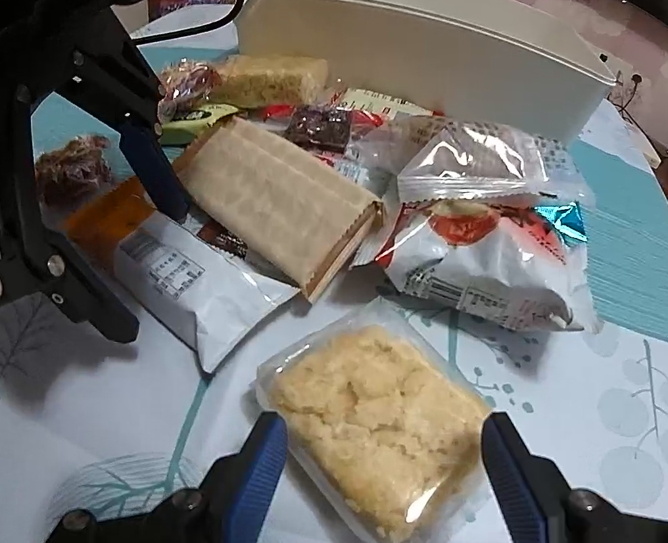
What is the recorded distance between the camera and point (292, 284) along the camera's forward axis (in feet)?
0.58

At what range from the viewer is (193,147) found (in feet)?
0.71

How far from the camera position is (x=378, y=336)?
14.3 cm

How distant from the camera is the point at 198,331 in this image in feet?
0.51

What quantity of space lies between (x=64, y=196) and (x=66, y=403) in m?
0.13

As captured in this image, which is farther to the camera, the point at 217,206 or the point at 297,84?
the point at 297,84

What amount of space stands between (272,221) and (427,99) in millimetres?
184

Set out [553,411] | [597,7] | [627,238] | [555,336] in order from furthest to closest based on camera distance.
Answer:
[597,7] → [627,238] → [555,336] → [553,411]

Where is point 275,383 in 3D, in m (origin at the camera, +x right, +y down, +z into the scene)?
(-0.020, 0.037, 0.131)

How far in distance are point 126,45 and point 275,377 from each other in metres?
0.17

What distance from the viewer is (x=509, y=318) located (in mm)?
163

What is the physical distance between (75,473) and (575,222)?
28.8 cm

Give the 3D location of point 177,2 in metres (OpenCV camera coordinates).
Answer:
(-0.440, -0.729, 0.849)

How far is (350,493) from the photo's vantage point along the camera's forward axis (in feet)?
0.35

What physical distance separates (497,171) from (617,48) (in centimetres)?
144.1

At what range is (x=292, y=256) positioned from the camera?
175mm

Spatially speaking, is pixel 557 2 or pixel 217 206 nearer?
pixel 217 206

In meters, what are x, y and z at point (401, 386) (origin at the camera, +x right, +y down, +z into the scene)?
(0.022, 0.038, 0.129)

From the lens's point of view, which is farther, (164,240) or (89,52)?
(164,240)

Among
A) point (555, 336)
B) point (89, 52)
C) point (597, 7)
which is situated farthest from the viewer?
point (597, 7)

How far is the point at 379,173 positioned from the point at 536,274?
0.362 feet

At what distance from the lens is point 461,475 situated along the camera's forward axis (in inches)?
4.32

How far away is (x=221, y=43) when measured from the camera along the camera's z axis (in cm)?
38.3
